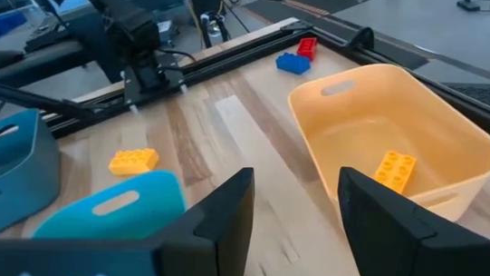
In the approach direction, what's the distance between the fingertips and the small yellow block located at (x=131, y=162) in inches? The small yellow block located at (x=131, y=162) is 11.2 inches ahead.
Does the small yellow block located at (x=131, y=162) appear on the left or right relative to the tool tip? Left, as far as I can tell.
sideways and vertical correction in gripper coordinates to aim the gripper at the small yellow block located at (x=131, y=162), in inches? The alignment correction needed for the small yellow block located at (x=131, y=162) in the tool frame is 8.4 inches to the left and 5.3 inches down.
